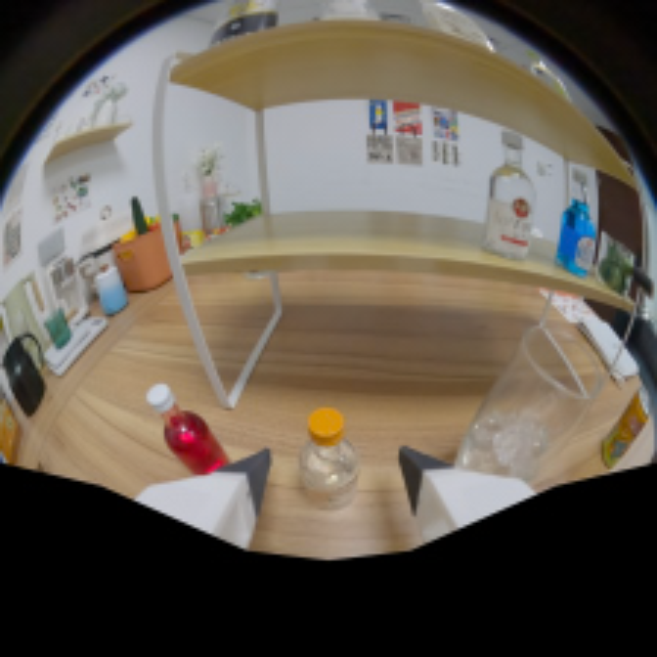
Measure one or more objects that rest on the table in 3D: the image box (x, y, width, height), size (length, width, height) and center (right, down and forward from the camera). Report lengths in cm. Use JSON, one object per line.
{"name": "clear bottle with orange cap", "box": [299, 408, 62, 99], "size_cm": [3.2, 2.7, 9.8], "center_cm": [0.1, 9.0, 14.0]}
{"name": "red bottle with white cap", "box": [147, 384, 82, 91], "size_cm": [3.6, 2.4, 9.8], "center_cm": [-9.7, 8.6, 15.4]}

